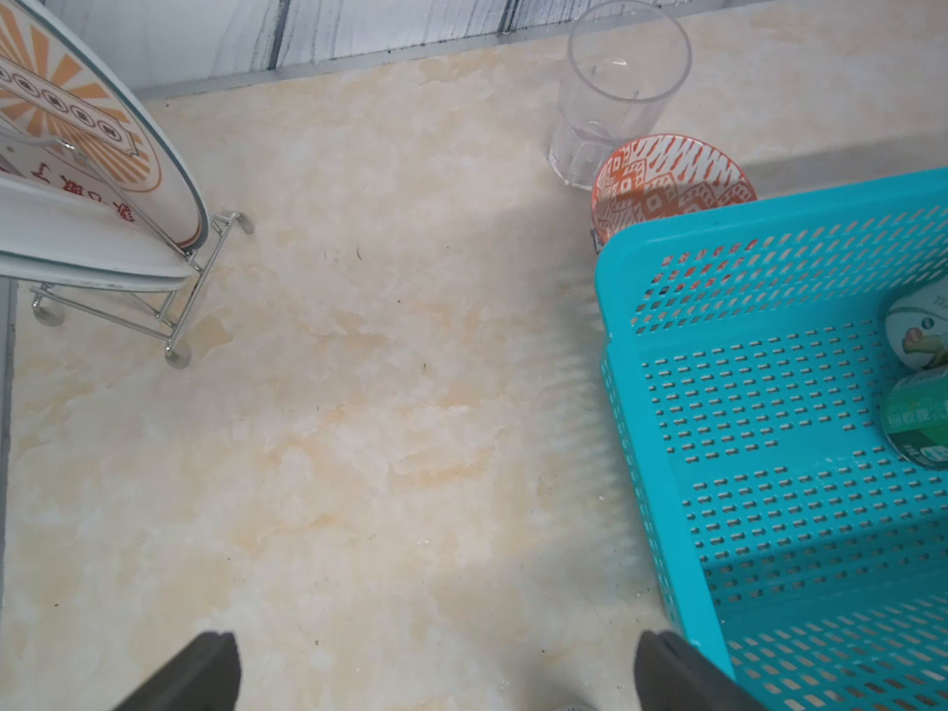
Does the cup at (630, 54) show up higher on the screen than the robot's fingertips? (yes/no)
Yes.
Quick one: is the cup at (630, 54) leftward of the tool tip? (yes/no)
No.
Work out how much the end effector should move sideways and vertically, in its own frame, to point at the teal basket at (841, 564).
Move 11.2in right and 5.5in down.
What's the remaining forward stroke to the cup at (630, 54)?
Around 12.4in forward.
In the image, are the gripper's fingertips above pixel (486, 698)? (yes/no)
Yes.
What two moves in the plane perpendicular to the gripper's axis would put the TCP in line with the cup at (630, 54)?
It's 5.9in right and 5.9in up in the gripper's frame.
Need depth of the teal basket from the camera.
Around 11.5in.
